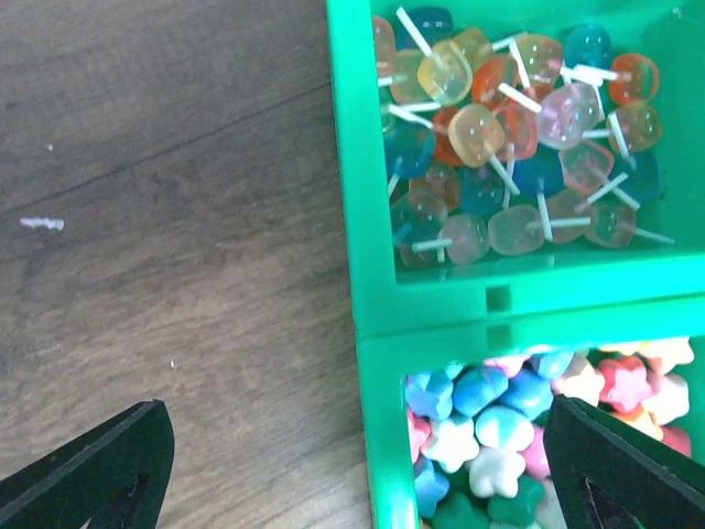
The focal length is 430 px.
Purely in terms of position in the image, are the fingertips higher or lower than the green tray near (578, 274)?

The fingertips are lower in the image.

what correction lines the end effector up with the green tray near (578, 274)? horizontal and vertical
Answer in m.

Shift it 0.055 metres right and 0.025 metres up.

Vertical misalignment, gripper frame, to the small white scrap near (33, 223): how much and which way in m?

0.019 metres up in the tool frame.

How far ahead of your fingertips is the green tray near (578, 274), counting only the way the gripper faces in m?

The green tray near (578, 274): 0.025 metres.

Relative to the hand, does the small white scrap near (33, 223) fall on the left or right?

Going by the photo, left.

